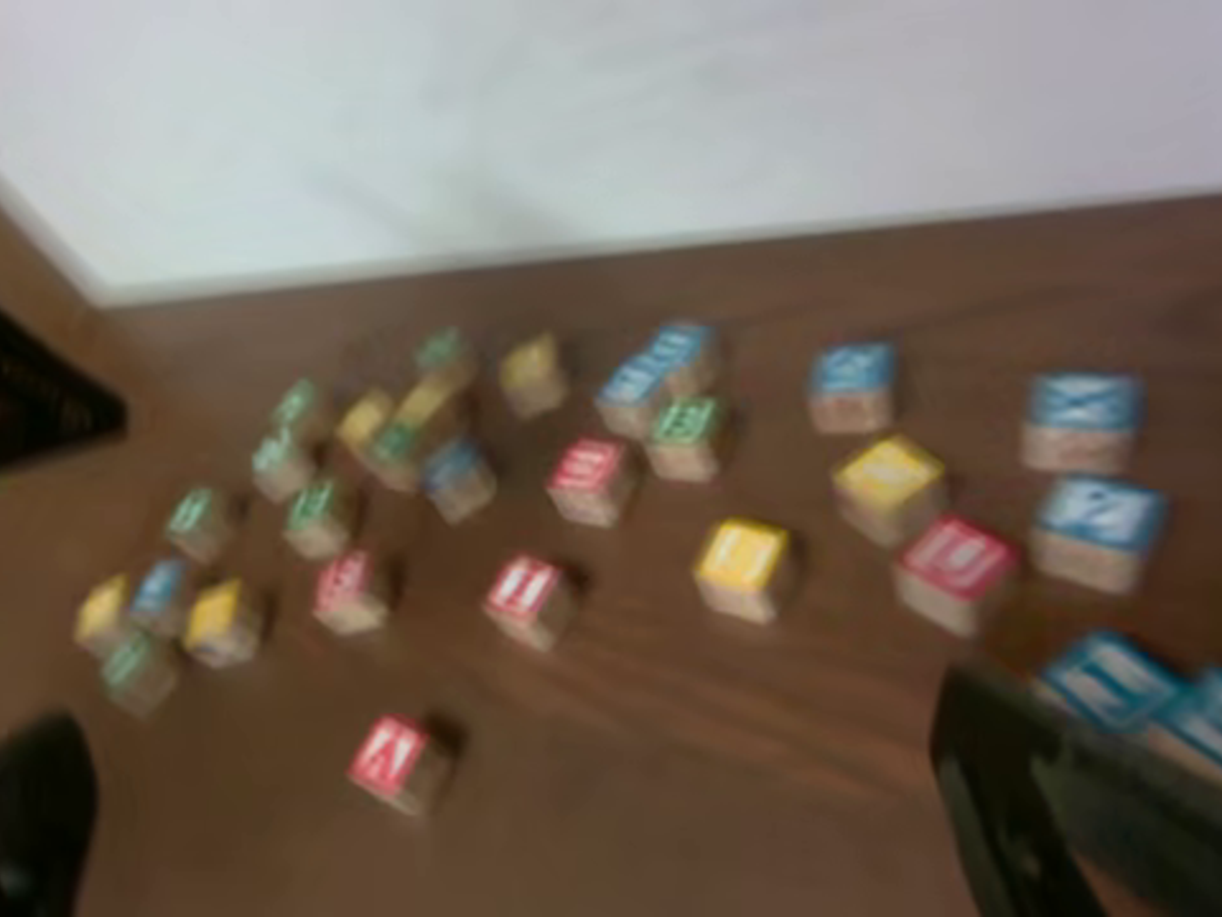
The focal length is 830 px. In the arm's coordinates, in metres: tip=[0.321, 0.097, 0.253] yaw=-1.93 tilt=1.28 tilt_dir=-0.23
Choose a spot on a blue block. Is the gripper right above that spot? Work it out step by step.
Blue block: pixel (1111, 683)
Where the gripper would land: below the image
Offset right in the image ≈ 0.131 m
Offset up in the image ≈ 0.106 m
Image right, in the arm's axes = (cos(yaw), sin(yaw)) = (cos(-1.93), sin(-1.93)) = (-0.352, -0.936)
Image up, in the arm's axes = (-sin(yaw), cos(yaw)) = (0.936, -0.352)
Move = offset right · image right + offset up · image up = 0.131 · (-0.352, -0.936) + 0.106 · (0.936, -0.352) = (0.053, -0.160) m
Goal = tip + move = (0.321, 0.097) + (0.053, -0.160) = (0.374, -0.063) m
Length of the move = √(0.053² + (-0.160)²) = 0.169 m
Lined up (within 0.02 m)? 0.169 ≥ 0.02, so no
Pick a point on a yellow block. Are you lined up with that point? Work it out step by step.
Yellow block: pixel (742, 556)
Where the gripper would land: below the image
Offset right in the image ≈ 0.025 m
Offset up in the image ≈ 0.194 m
Image right, in the arm's axes = (cos(yaw), sin(yaw)) = (cos(-1.93), sin(-1.93)) = (-0.352, -0.936)
Image up, in the arm's axes = (-sin(yaw), cos(yaw)) = (0.936, -0.352)
Move = offset right · image right + offset up · image up = 0.025 · (-0.352, -0.936) + 0.194 · (0.936, -0.352) = (0.173, -0.092) m
Goal = tip + move = (0.321, 0.097) + (0.173, -0.092) = (0.494, 0.005) m
Length of the move = √(0.173² + (-0.092)²) = 0.196 m
Lined up (within 0.02 m)? 0.196 ≥ 0.02, so no
